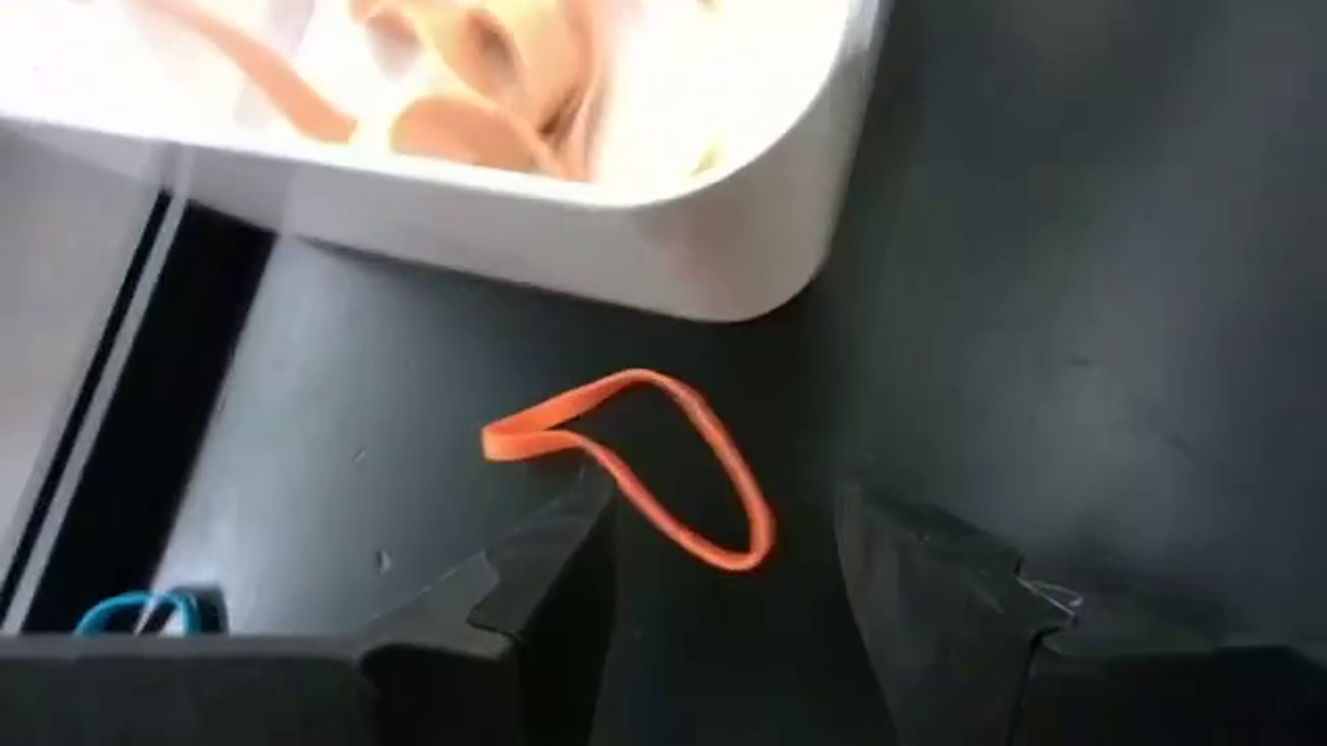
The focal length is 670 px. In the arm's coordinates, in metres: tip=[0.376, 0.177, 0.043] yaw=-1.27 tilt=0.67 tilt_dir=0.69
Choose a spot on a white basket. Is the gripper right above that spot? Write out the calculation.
White basket: at (701, 247)
Going straight down, the gripper lands at: (772, 514)
Error right in the picture ~ 0.000 m
Error up in the picture ~ 0.036 m
Picture right, in the arm's axes = (cos(yaw), sin(yaw)) = (cos(-1.27), sin(-1.27)) = (0.296, -0.955)
Picture up, in the arm's axes = (-sin(yaw), cos(yaw)) = (0.955, 0.296)
Move = error right * picture right + error up * picture up = 0.000 * (0.296, -0.955) + 0.036 * (0.955, 0.296) = (0.034, 0.011) m
Target = tip + move = (0.376, 0.177) + (0.034, 0.011) = (0.410, 0.188) m
Distance to move = sqrt(0.034**2 + 0.011**2) = 0.036 m
Lined up (within 0.02 m)? 0.036 >= 0.02, so no
